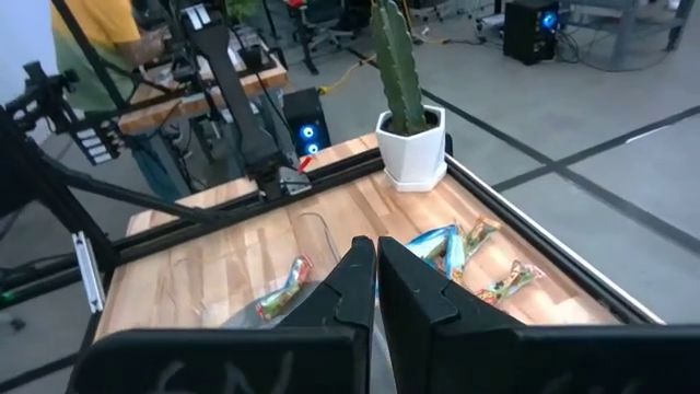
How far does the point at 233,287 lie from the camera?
0.627m

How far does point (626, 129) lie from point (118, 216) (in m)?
3.335

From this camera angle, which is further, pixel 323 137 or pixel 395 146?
pixel 323 137

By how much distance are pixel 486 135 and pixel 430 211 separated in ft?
6.510

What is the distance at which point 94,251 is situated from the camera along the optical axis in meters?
0.699

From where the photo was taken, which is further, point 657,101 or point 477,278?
point 657,101

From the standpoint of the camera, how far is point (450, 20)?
487.0 centimetres

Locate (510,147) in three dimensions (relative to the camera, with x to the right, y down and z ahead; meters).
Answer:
(1.041, -0.301, 2.280)

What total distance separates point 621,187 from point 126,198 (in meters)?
2.136

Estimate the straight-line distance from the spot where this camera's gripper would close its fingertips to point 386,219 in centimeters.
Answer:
58.7

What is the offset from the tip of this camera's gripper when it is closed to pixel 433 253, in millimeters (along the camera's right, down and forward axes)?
(124, 74, 450)

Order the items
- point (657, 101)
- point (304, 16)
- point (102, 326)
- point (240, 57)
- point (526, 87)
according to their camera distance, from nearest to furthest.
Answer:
point (102, 326) → point (240, 57) → point (657, 101) → point (526, 87) → point (304, 16)

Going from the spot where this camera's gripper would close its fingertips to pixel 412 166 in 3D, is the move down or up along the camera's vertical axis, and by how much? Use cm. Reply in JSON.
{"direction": "up", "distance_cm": 7.2}

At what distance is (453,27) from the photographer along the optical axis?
4.565 m

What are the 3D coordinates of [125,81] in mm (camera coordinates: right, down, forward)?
(-1066, -538, 1694)

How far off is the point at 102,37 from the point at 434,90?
250.9cm

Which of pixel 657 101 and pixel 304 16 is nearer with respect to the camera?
pixel 657 101

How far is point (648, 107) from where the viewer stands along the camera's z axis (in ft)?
7.582

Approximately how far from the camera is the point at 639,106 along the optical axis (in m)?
2.344

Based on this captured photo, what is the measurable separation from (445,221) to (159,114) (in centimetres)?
140.5

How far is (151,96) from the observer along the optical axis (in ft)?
5.472

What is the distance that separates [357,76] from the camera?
12.734 feet

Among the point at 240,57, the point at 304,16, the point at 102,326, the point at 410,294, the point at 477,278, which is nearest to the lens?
the point at 410,294

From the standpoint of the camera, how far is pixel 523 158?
7.071 feet

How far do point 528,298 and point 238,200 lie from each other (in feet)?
1.988

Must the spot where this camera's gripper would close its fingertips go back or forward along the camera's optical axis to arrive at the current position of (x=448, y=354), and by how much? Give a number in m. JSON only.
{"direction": "back", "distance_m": 0.054}

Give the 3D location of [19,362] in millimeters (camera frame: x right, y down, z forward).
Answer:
(-1572, 808, 1697)
